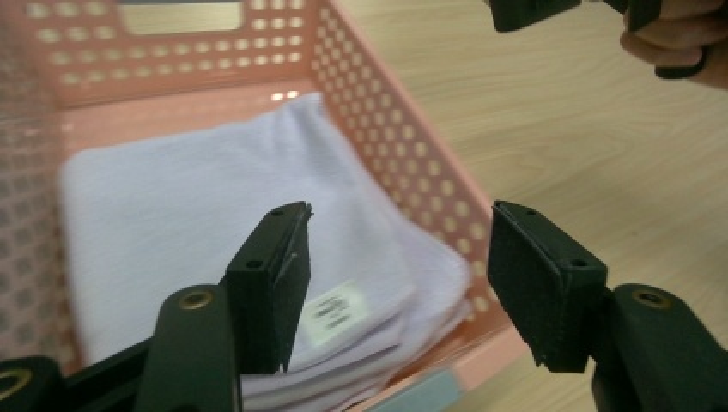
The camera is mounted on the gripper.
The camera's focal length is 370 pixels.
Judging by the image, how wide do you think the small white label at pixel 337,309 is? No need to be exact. 2 centimetres.
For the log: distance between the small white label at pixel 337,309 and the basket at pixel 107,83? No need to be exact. 25 centimetres.
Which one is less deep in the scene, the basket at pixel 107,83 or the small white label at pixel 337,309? The small white label.
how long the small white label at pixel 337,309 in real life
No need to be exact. 3 centimetres.
